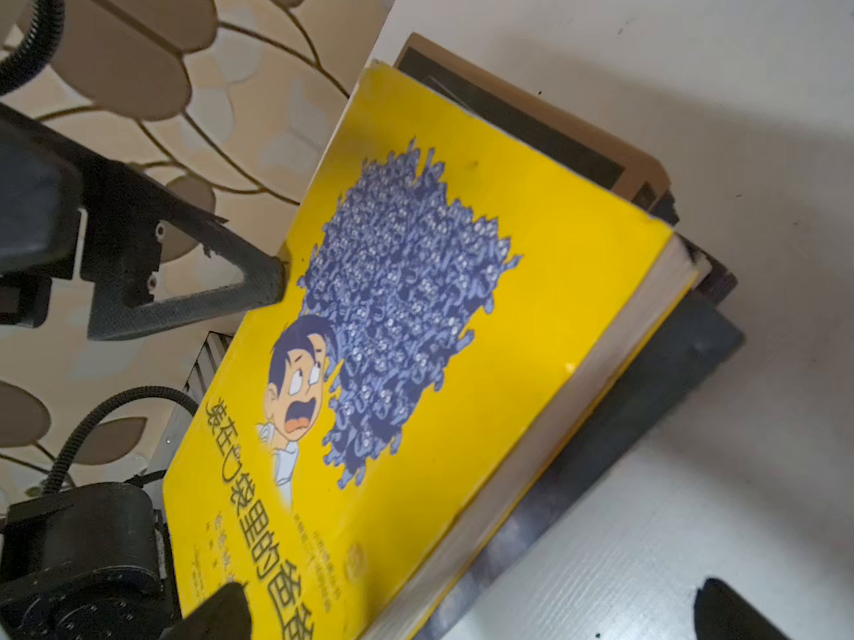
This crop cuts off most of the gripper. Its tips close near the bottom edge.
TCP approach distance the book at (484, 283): 0.047 m
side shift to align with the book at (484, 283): Right 0.005 m
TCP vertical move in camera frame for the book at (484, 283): Up
